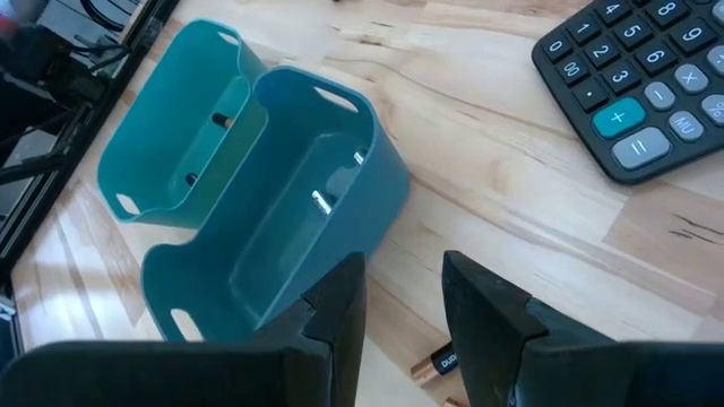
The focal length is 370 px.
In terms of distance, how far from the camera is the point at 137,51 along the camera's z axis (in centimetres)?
63.4

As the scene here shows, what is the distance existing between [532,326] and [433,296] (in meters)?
0.180

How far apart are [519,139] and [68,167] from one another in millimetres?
739

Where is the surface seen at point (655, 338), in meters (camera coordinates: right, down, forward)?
(0.141, 0.064, 0.177)

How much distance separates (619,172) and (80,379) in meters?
0.232

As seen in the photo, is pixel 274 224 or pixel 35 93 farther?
pixel 35 93

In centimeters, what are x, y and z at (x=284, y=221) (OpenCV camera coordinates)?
(-7.2, 1.2, 32.7)

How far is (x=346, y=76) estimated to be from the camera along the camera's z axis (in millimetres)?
352

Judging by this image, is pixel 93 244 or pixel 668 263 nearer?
pixel 668 263

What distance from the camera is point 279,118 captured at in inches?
12.14

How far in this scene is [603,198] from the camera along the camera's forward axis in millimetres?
207

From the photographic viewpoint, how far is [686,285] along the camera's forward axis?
0.177 m

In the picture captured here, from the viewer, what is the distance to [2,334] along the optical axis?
0.556 meters

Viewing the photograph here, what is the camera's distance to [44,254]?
0.600 m

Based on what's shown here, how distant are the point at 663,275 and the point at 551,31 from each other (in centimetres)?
16.3

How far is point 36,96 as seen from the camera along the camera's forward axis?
0.856 meters

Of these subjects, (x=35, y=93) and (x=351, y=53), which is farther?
(x=35, y=93)
